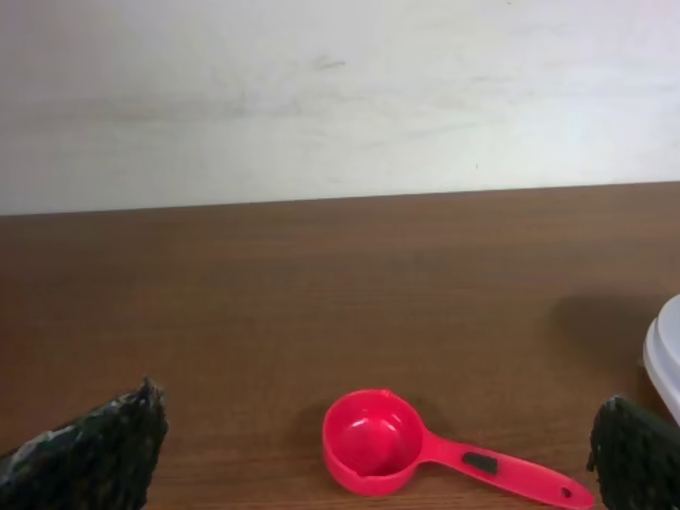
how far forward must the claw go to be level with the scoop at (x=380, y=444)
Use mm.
130 millimetres
